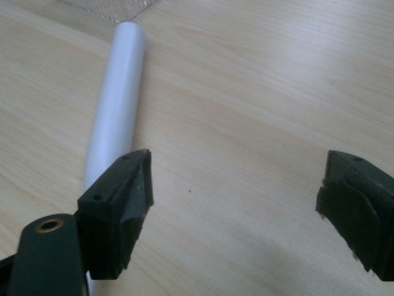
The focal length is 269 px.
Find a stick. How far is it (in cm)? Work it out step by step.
Location: (116, 100)
Edges: (99, 103), (136, 111)
Apparent size = √((136 − 99)² + (111 − 103)²) = 38 px
True size ≈ 2.4 cm
Distance from the camera = focal length × true size / apparent size = 269 × 2.4 / 38 = 17.0 cm
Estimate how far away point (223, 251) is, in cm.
14.0
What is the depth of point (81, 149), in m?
0.18
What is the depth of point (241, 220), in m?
0.15
